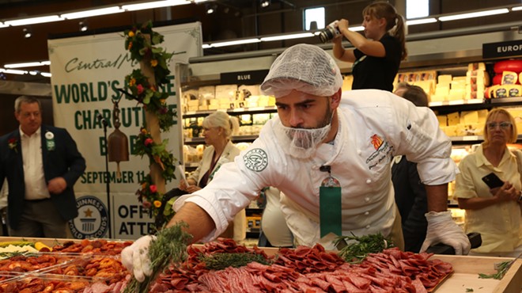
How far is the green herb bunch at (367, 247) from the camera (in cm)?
232.4
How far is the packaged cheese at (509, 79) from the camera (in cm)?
538.7
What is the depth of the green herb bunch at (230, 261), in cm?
222.5
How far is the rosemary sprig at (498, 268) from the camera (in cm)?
216.4
